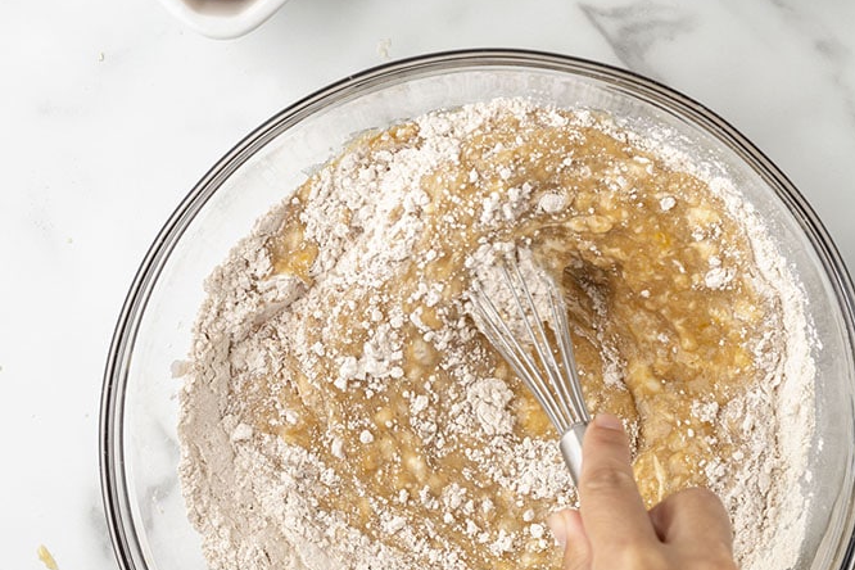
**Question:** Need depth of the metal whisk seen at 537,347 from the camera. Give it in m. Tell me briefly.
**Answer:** I'd say 0.598m.

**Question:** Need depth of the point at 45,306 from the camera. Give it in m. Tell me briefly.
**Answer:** I'd say 0.636m.

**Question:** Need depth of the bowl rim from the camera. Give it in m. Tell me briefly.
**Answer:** I'd say 0.601m.

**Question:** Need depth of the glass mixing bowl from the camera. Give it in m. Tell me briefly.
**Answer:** I'd say 0.601m.

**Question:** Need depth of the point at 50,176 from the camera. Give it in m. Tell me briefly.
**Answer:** I'd say 0.635m.

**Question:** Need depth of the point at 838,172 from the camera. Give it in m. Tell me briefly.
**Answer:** I'd say 0.629m.

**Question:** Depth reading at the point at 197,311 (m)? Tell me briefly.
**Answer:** Somewhere near 0.595m.

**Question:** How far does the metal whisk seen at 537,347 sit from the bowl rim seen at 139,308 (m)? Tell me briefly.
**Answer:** The distance is about 0.144m.

